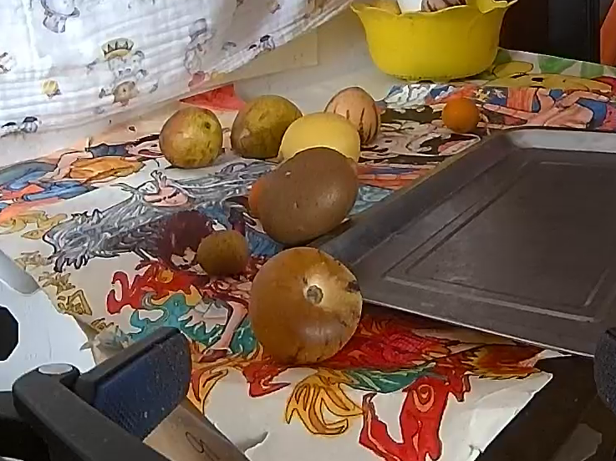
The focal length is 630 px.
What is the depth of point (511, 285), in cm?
31.0
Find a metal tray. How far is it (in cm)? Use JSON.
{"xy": [545, 238], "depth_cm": 35.8}
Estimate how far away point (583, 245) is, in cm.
34.5
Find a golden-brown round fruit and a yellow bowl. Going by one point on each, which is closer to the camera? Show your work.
Golden-brown round fruit: pixel (303, 294), depth ≈ 25.0 cm
Yellow bowl: pixel (443, 45), depth ≈ 75.4 cm
Comparison: 25.0 < 75.4
Closer to the camera: golden-brown round fruit
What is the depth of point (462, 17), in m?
0.73
